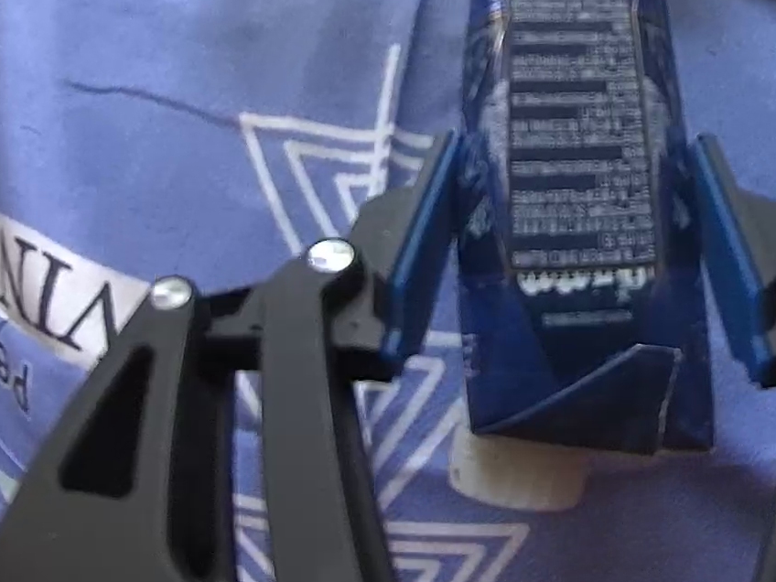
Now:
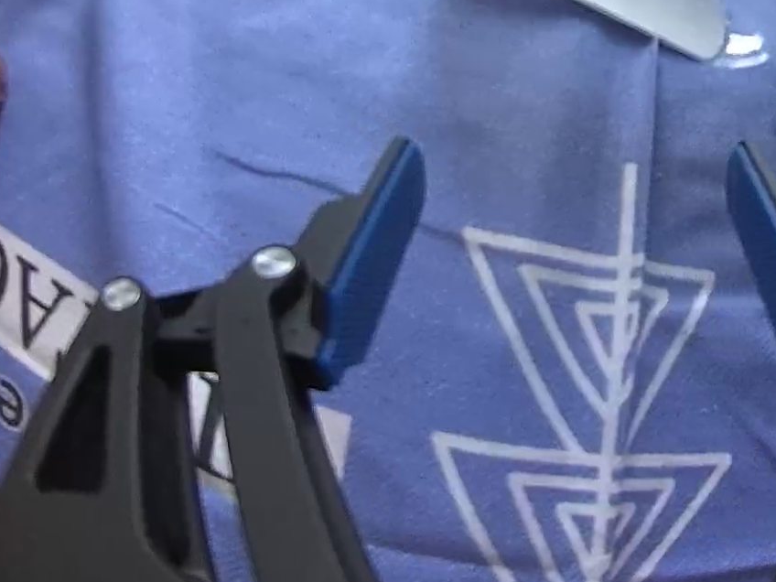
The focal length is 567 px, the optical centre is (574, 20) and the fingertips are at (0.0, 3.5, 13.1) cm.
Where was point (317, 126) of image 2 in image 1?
[137, 48]
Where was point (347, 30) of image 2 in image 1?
out of view
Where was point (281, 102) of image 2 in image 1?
[113, 35]
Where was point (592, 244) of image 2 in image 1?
[352, 120]
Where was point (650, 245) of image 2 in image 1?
[403, 116]
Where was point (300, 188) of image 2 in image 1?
[121, 97]
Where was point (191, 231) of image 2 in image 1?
[45, 143]
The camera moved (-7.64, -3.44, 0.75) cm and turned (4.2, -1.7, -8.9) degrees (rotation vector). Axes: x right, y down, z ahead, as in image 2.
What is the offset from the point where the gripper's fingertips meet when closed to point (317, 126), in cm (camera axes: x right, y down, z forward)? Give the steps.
In image 1: (137, 48)
Lens distortion: too large to triangulate
Estimated depth ≈ 15.6 cm
Right of the camera ≈ -7.7 cm
Down from the camera ≈ 3.2 cm
From the fingertips = (right, down, depth) - fingertips = (-7.7, 3.2, 15.6) - (0.0, 3.5, 13.1) = (-7.7, -0.3, 2.5) cm
Would closing now pinch that exact spot? no
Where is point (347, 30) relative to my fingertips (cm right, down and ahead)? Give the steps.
In image 1: out of view, so can't triangulate
Estimated depth ≈ 18.0 cm
Right of the camera ≈ -7.6 cm
Down from the camera ≈ 0.3 cm
From the fingertips = (right, down, depth) - fingertips = (-7.6, 0.3, 18.0) - (0.0, 3.5, 13.1) = (-7.6, -3.2, 4.9) cm
Would closing now pinch that exact spot? no
